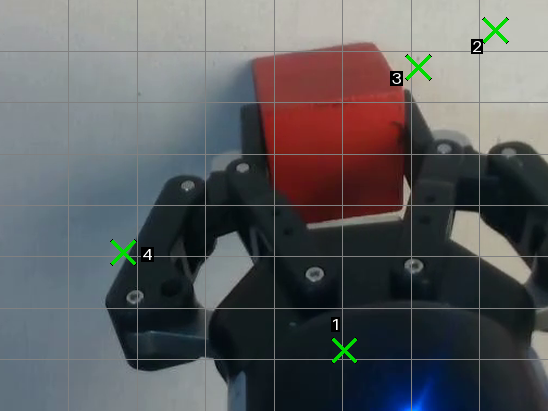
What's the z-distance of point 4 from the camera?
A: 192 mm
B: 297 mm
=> B
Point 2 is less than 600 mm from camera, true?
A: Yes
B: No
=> A
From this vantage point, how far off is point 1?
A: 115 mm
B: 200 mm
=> A
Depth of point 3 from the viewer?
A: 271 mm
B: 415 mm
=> A
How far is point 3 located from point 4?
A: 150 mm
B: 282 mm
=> A
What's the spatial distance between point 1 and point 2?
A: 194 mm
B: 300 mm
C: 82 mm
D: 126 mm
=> A
